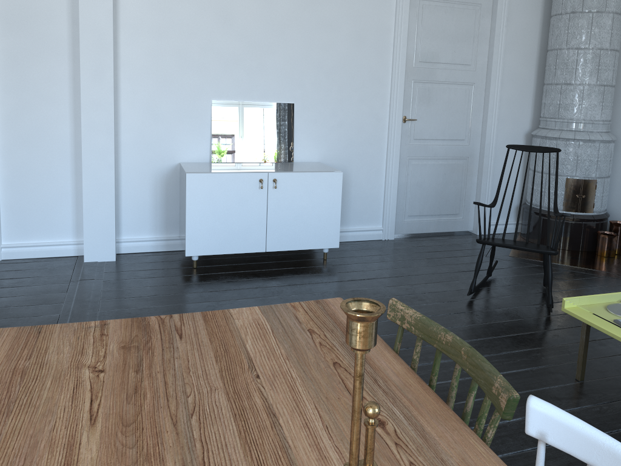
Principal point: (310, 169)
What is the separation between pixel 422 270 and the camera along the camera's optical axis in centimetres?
416

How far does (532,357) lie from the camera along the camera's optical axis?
283 centimetres

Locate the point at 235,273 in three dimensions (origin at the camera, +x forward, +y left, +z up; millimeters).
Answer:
(3931, 551, -766)

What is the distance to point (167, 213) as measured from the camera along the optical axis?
4.36 meters

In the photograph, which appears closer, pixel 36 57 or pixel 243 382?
pixel 243 382

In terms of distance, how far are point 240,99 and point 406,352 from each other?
2457 mm

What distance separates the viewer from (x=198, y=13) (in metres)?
4.20

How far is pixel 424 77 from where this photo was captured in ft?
16.3

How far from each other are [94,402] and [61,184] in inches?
132

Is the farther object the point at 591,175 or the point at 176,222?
the point at 591,175

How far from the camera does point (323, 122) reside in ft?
15.3

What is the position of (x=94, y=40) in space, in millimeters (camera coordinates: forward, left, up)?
(3814, 1544, 916)

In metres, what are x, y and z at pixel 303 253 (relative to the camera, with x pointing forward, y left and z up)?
(4.48, 0.06, -0.71)

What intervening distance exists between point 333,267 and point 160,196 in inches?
59.2

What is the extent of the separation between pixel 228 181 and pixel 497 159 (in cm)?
283

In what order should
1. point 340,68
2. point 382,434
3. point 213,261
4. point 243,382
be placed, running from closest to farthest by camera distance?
point 382,434
point 243,382
point 213,261
point 340,68

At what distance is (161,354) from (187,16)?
3.39 meters

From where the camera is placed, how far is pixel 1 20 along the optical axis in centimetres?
379

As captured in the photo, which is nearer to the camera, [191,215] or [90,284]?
[90,284]

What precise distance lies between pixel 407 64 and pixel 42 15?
301 centimetres

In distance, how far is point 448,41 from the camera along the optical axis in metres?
4.99

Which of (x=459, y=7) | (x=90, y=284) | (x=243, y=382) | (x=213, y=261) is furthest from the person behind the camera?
(x=459, y=7)

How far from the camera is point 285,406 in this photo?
1.08 m
